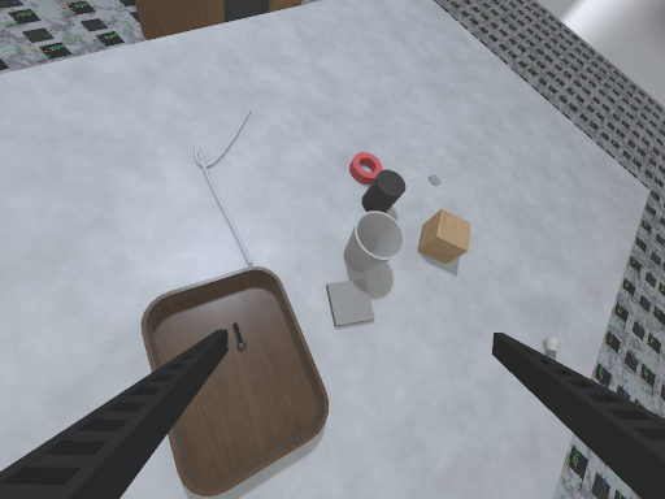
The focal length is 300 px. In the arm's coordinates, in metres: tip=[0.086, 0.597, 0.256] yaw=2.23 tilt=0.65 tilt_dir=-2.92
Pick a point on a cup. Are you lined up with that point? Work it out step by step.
Cup: pixel (376, 239)
Going straight down, the gripper lands at: (273, 374)
Gap right in the image: about 0.134 m
Gap up in the image: about 0.191 m
Image right, in the arm's axes = (cos(yaw), sin(yaw)) = (cos(2.23), sin(2.23)) = (-0.612, 0.790)
Image up, in the arm's axes = (-sin(yaw), cos(yaw)) = (-0.790, -0.612)
Move = gap right * image right + gap up * image up = 0.134 * (-0.612, 0.790) + 0.191 * (-0.790, -0.612) = (-0.233, -0.011) m
Goal = tip + move = (0.086, 0.597) + (-0.233, -0.011) = (-0.147, 0.586) m
Distance to move = sqrt((-0.233)^2 + (-0.011)^2) = 0.233 m
Lined up (within 0.02 m)? 0.233 >= 0.02, so no
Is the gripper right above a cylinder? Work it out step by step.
Cylinder: pixel (383, 191)
Going straight down, the gripper lands at: (273, 374)
Gap right in the image: about 0.134 m
Gap up in the image: about 0.256 m
Image right, in the arm's axes = (cos(yaw), sin(yaw)) = (cos(2.23), sin(2.23)) = (-0.612, 0.790)
Image up, in the arm's axes = (-sin(yaw), cos(yaw)) = (-0.790, -0.612)
Move = gap right * image right + gap up * image up = 0.134 * (-0.612, 0.790) + 0.256 * (-0.790, -0.612) = (-0.284, -0.051) m
Goal = tip + move = (0.086, 0.597) + (-0.284, -0.051) = (-0.198, 0.546) m
Distance to move = sqrt((-0.284)^2 + (-0.051)^2) = 0.289 m
Lined up (within 0.02 m)? 0.289 >= 0.02, so no
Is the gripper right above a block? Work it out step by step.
Block: pixel (444, 237)
Going straight down, the gripper lands at: (273, 374)
Gap right in the image: about 0.236 m
Gap up in the image: about 0.198 m
Image right, in the arm's axes = (cos(yaw), sin(yaw)) = (cos(2.23), sin(2.23)) = (-0.612, 0.790)
Image up, in the arm's axes = (-sin(yaw), cos(yaw)) = (-0.790, -0.612)
Move = gap right * image right + gap up * image up = 0.236 * (-0.612, 0.790) + 0.198 * (-0.790, -0.612) = (-0.301, 0.065) m
Goal = tip + move = (0.086, 0.597) + (-0.301, 0.065) = (-0.215, 0.662) m
Distance to move = sqrt((-0.301)^2 + 0.065^2) = 0.308 m
Lined up (within 0.02 m)? 0.308 >= 0.02, so no
